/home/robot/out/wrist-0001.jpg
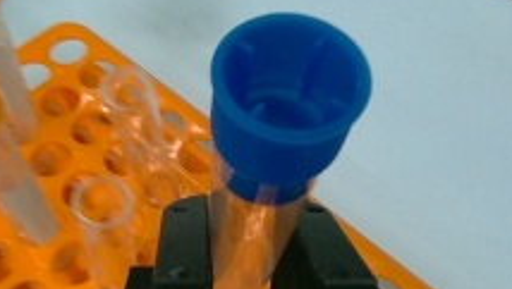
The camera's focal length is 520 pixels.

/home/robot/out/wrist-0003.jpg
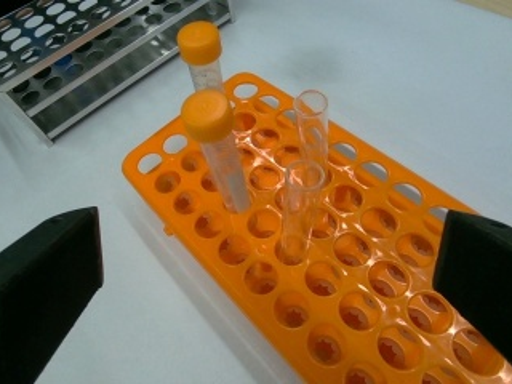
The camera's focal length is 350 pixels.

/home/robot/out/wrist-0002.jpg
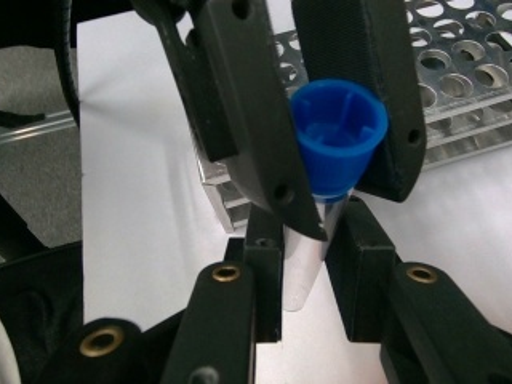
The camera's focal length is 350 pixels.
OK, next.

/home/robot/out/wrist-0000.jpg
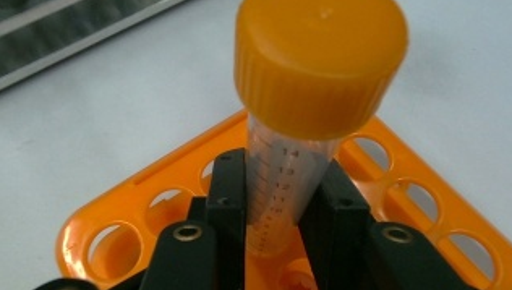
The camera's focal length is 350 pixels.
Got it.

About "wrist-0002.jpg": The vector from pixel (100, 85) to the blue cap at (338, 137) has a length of 13.2 inches.
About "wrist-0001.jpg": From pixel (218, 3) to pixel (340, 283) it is 11.8 inches.
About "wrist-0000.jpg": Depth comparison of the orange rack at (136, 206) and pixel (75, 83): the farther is pixel (75, 83).
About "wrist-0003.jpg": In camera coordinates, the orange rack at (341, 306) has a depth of 6.9 inches.
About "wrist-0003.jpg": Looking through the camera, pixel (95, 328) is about 8.9 inches away.
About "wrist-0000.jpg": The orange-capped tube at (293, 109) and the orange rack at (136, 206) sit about 3.6 inches from each other.
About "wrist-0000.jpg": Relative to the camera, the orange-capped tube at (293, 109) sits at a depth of 1.8 inches.
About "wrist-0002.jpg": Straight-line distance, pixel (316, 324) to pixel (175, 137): 7.3 inches.
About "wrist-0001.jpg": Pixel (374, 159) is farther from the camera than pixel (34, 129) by 2.8 inches.
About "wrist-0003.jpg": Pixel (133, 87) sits 13.8 inches from the camera.
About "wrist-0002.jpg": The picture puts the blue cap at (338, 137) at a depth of 2.2 inches.
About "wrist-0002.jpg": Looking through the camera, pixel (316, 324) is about 8.4 inches away.
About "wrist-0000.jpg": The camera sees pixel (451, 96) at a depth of 8.1 inches.
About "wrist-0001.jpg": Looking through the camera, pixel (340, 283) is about 2.8 inches away.
